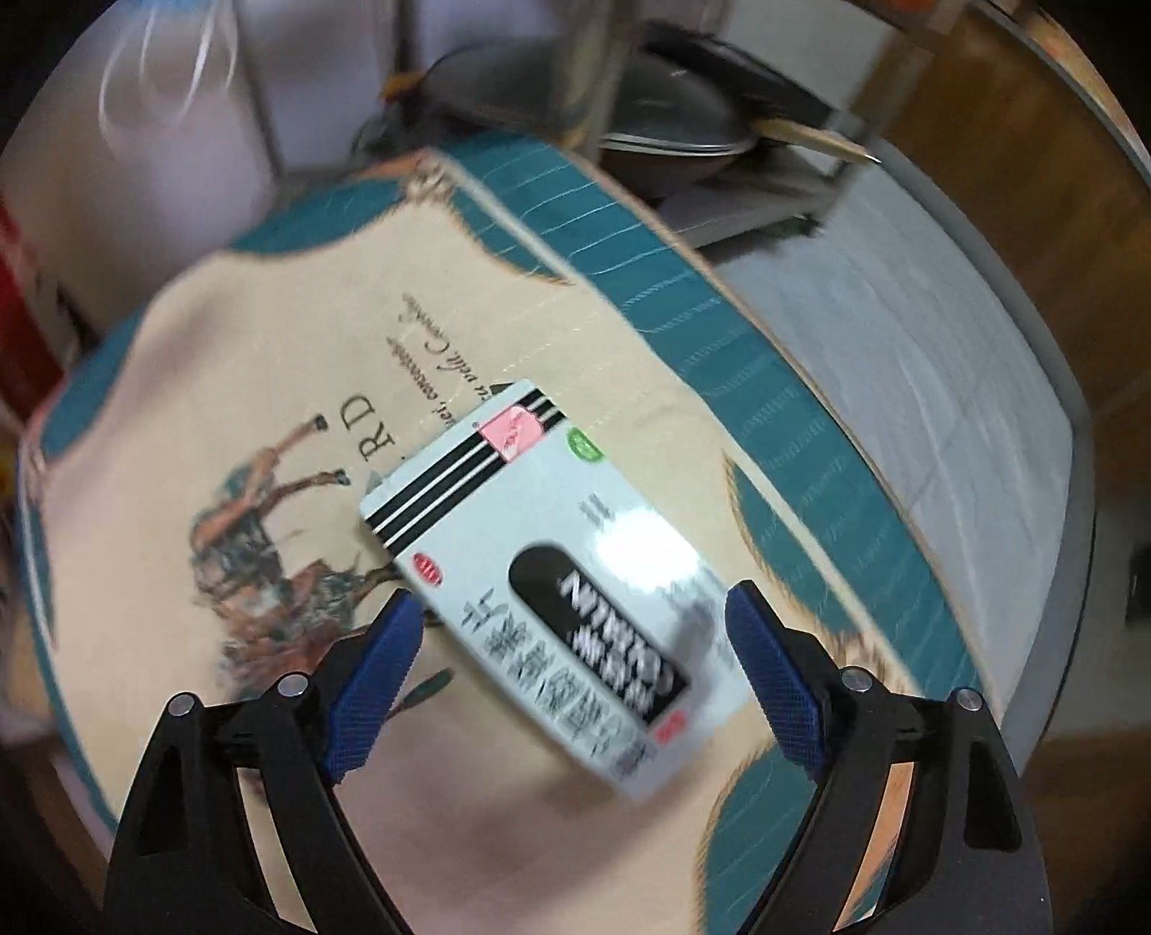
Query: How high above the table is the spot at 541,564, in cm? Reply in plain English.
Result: The spot at 541,564 is 1.8 cm above the table.
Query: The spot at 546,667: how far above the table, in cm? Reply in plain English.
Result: Relative to the table, the height of the spot at 546,667 is 1.7 cm.
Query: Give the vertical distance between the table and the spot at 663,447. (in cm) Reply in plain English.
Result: Relative to the table, the height of the spot at 663,447 is 0.0 cm.
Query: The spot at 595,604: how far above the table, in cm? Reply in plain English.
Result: Relative to the table, the height of the spot at 595,604 is 1.8 cm.
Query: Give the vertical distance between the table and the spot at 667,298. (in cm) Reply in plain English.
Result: Measured up from the table, the spot at 667,298 is at 0.0 cm.
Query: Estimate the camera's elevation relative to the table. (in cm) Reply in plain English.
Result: The camera is 14.2 cm above the table.
